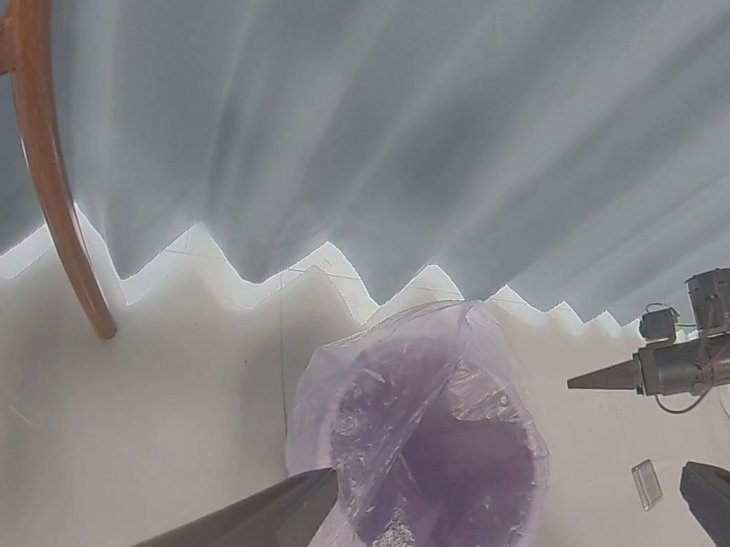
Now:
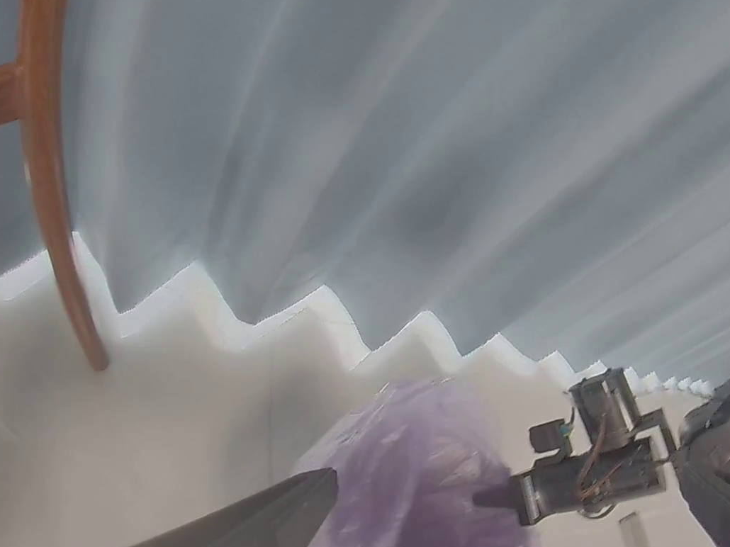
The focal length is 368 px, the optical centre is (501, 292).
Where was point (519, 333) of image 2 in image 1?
[527, 283]
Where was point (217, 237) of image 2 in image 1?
[218, 196]
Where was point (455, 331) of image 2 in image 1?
[462, 284]
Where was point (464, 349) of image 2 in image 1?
[473, 301]
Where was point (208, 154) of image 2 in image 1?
[203, 112]
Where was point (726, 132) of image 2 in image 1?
out of view
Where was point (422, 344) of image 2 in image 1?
[430, 296]
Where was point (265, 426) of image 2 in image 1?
[277, 386]
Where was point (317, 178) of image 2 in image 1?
[316, 125]
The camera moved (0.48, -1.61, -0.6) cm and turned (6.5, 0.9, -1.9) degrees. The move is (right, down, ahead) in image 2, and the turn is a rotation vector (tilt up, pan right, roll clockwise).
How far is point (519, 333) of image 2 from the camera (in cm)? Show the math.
Match in image 1: (527, 283)
Lens distortion: small
Corrected for the turn = (527, 283) rotated by (-6.5, -0.9, 1.9) degrees = (521, 326)
Disparity in y = 326 − 333 = -7 px, too small to triangulate
Depth ≈ 80.3 cm
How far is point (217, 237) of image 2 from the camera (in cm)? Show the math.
Match in image 1: (218, 196)
Lens distortion: too large to triangulate
Depth ≈ 39.0 cm
